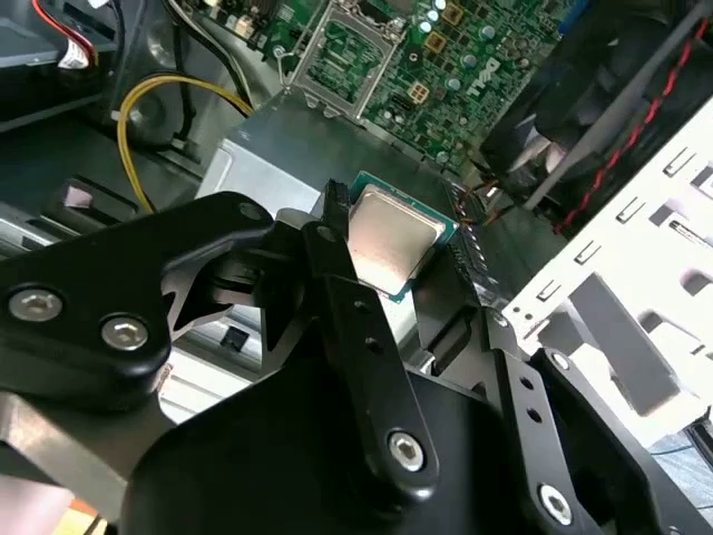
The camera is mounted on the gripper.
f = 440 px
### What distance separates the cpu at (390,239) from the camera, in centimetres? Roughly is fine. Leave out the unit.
15

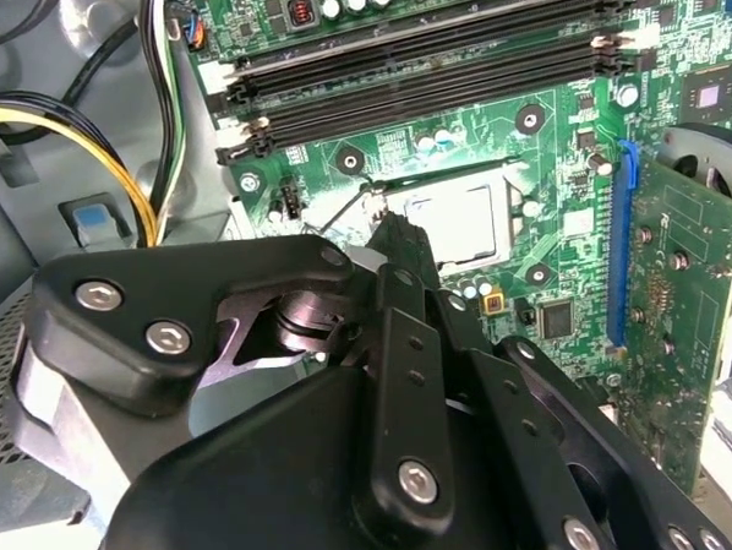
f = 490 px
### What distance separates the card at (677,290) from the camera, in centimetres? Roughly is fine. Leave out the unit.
18

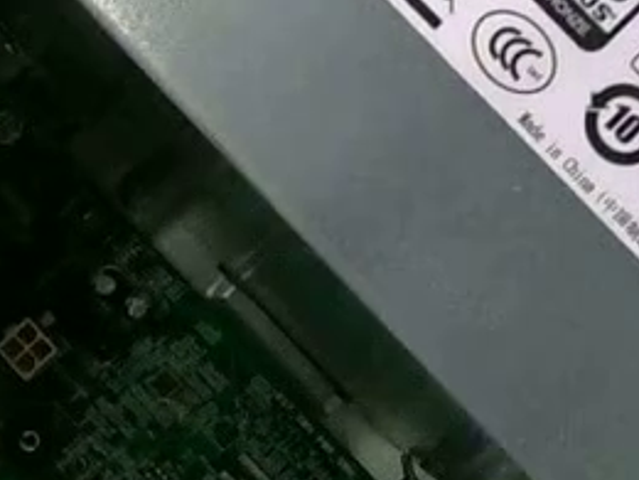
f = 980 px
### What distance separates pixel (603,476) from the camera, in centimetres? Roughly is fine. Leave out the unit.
8

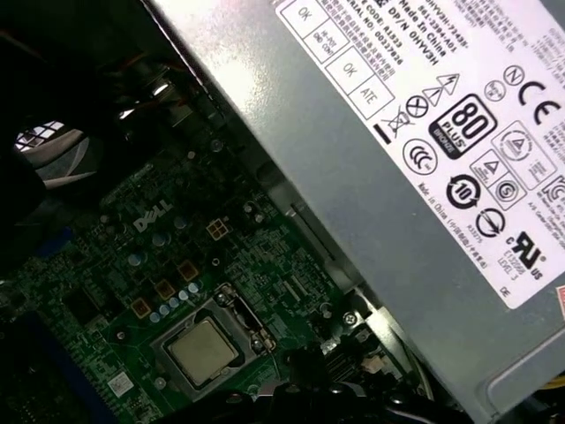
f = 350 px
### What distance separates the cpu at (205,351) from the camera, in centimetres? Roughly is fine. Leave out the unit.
21

